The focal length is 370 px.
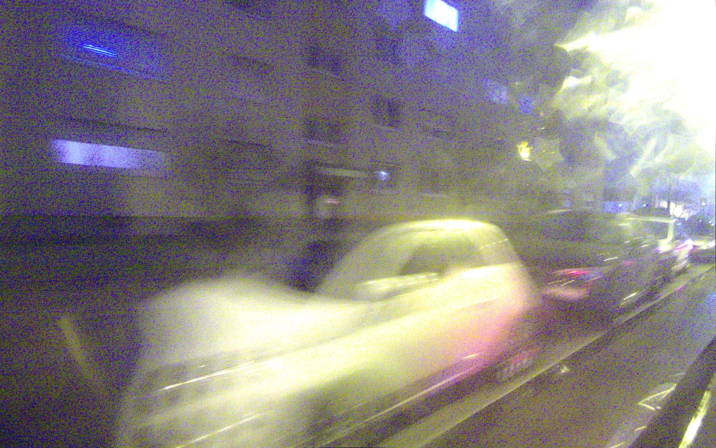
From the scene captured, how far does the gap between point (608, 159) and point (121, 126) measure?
35099 millimetres

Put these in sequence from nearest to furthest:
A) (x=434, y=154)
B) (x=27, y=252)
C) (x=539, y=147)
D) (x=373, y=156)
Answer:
(x=27, y=252) → (x=373, y=156) → (x=434, y=154) → (x=539, y=147)

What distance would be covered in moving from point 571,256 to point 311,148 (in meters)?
11.0

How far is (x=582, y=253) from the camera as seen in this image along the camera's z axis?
16.9ft

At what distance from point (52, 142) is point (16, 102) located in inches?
44.2

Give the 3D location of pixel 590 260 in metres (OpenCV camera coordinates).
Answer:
(3.27, 0.53, 5.10)

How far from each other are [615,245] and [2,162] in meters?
12.6

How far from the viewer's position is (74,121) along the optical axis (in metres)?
9.98

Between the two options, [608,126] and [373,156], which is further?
[608,126]

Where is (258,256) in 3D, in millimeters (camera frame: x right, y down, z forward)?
(-837, 314, 3266)

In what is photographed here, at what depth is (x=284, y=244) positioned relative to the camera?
11.0 ft

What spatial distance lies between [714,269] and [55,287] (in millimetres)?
16534

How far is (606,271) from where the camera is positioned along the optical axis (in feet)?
16.4

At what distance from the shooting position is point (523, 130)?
23226 mm

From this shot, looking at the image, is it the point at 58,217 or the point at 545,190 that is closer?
the point at 58,217

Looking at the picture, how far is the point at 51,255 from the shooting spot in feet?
22.8

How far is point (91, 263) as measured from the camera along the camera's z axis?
6614 millimetres

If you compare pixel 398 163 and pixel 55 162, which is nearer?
pixel 55 162

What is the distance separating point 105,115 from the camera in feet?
33.8

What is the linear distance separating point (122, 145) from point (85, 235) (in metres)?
2.77

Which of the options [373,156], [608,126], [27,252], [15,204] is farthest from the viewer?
[608,126]

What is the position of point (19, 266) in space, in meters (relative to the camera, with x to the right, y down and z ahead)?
(-5.43, 0.74, 6.03)

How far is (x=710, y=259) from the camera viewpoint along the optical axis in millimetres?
13508
